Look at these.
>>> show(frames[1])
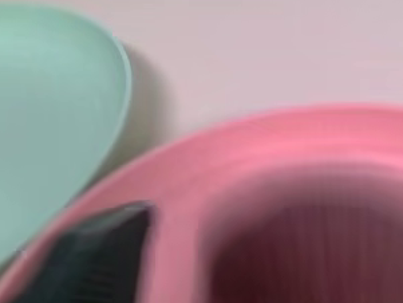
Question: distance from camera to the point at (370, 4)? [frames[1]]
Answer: It's 0.286 metres away.

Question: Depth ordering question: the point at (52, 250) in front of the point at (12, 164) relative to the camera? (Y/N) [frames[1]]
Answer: Y

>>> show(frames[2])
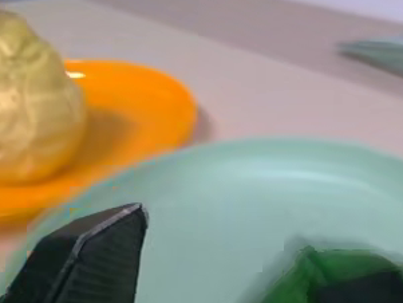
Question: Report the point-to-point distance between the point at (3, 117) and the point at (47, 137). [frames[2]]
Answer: I get 0.023 metres.

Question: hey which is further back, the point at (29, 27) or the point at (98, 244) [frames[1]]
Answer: The more distant is the point at (29, 27).

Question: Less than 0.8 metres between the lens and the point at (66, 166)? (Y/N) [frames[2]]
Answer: Y

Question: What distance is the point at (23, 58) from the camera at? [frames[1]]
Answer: Maybe 0.276 metres.

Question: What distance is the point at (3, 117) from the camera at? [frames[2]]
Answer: Close to 0.273 metres.

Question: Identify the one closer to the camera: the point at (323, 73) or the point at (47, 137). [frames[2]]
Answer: The point at (47, 137) is closer to the camera.

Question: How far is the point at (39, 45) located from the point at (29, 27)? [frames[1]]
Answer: ~0.012 metres

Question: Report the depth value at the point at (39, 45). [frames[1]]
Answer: About 0.276 metres.

